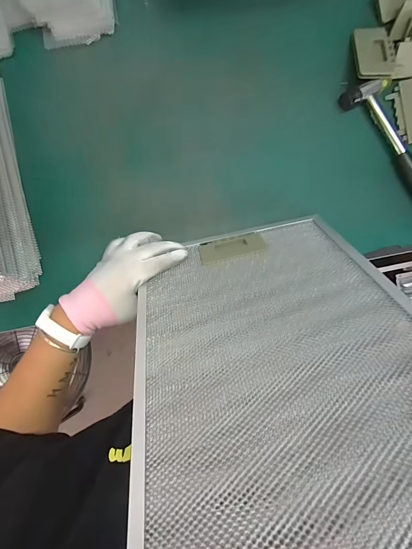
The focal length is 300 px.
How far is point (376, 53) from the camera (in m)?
0.399
